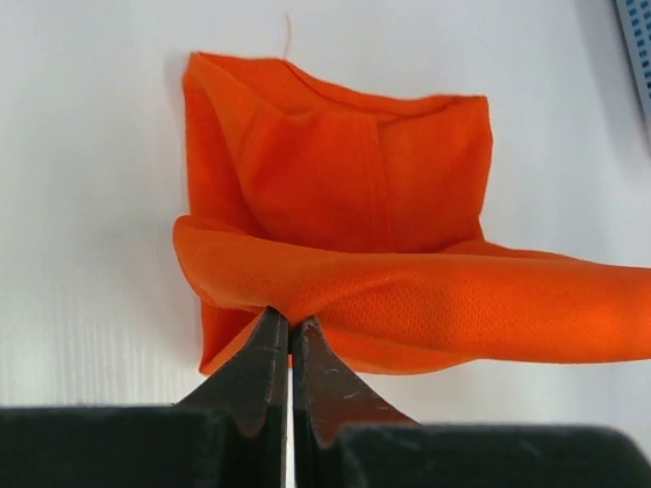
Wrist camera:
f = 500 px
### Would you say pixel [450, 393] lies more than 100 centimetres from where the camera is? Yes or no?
No

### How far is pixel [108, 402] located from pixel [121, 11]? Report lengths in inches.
10 inches

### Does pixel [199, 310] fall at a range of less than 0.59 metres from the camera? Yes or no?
Yes

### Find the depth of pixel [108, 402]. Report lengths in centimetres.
29 centimetres

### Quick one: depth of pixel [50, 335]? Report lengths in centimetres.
28 centimetres

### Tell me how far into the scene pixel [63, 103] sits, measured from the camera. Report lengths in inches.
11 inches

